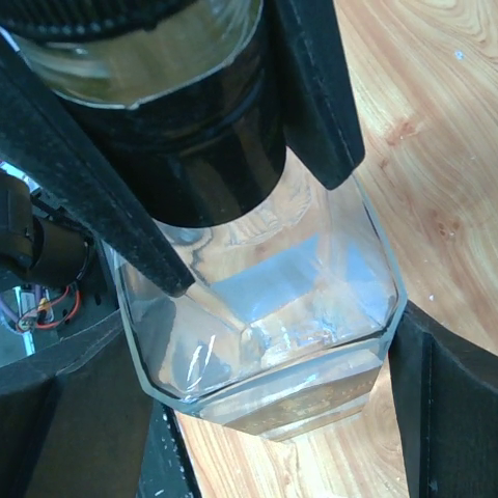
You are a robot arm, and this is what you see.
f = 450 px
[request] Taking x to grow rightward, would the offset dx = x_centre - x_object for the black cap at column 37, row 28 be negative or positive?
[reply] positive
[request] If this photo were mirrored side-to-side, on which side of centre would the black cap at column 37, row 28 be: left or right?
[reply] right
